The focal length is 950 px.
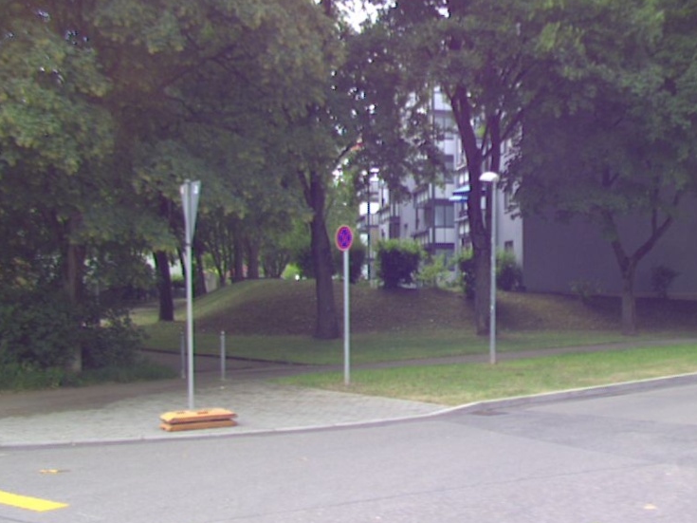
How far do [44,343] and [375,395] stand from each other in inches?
299

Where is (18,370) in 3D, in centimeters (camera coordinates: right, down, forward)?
(-612, 202, 1869)

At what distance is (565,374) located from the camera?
57.7 ft

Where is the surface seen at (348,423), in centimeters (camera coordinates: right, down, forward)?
(2, 200, 1207)

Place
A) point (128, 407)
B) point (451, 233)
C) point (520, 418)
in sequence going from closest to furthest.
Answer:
point (520, 418)
point (128, 407)
point (451, 233)

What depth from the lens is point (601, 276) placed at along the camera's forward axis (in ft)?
143

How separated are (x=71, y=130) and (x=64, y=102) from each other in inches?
17.1

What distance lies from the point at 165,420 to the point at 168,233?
5655 millimetres

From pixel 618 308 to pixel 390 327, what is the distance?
1086 centimetres

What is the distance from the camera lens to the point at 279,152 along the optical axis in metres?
23.2

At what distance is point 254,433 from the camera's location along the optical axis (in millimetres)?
11474

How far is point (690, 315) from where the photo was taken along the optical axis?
41.4m

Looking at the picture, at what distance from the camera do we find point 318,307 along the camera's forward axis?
114 ft

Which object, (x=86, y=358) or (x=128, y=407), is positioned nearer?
(x=128, y=407)

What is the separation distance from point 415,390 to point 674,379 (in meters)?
5.10

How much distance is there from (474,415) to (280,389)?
14.2 feet

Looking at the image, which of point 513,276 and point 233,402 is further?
point 513,276

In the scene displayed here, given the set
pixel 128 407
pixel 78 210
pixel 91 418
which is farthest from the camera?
pixel 78 210

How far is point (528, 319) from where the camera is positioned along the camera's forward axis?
38906 millimetres

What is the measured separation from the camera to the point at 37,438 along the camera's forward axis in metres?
11.4

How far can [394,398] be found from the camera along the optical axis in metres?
14.2

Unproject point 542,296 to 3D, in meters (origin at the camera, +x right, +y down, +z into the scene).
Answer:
(8.76, 1.54, 41.70)

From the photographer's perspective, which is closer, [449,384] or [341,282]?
[449,384]
